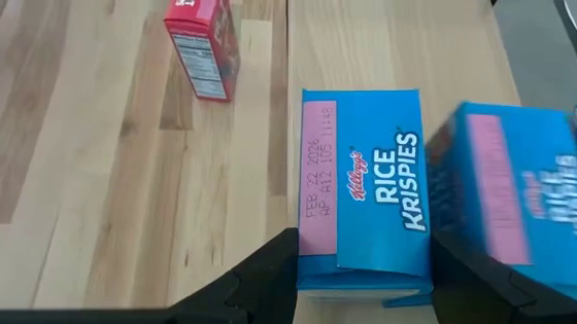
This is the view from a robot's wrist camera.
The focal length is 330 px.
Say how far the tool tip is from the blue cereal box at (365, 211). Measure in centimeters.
1.4 cm in a straight line.
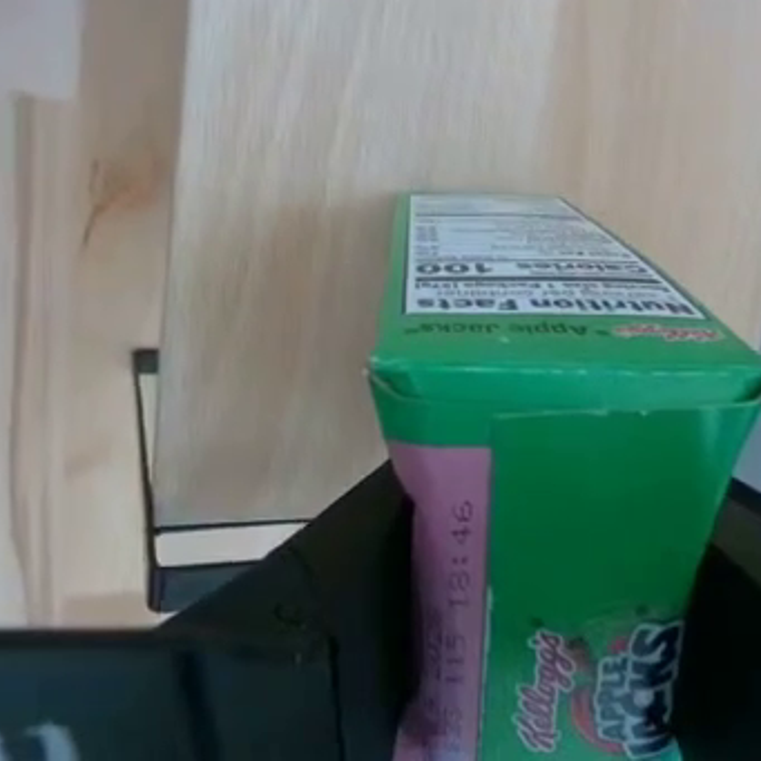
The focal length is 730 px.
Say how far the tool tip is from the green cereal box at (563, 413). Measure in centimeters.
4.3 cm in a straight line.
